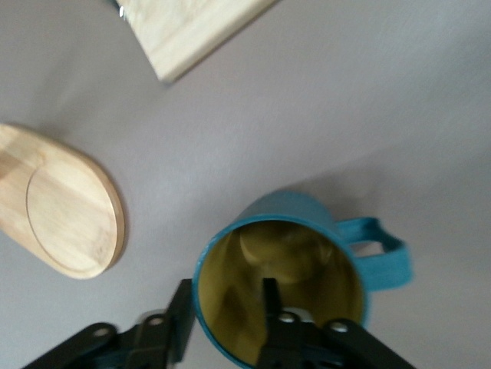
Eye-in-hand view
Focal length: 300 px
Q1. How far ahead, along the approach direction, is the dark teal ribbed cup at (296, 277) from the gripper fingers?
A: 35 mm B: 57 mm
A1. B: 57 mm

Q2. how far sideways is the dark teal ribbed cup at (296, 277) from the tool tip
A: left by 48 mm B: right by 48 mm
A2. B: right by 48 mm

